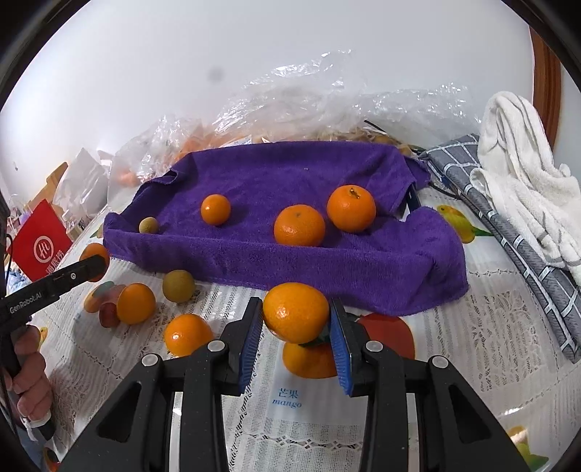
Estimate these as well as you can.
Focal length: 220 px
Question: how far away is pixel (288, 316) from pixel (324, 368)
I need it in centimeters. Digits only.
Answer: 4.8

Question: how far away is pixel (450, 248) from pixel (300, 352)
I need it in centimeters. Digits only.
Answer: 11.9

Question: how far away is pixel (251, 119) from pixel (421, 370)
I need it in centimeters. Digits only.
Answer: 38.3

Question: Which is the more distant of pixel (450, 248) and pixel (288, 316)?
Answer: pixel (450, 248)

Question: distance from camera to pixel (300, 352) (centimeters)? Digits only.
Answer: 12.9

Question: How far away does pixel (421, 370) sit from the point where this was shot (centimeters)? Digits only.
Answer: 6.5

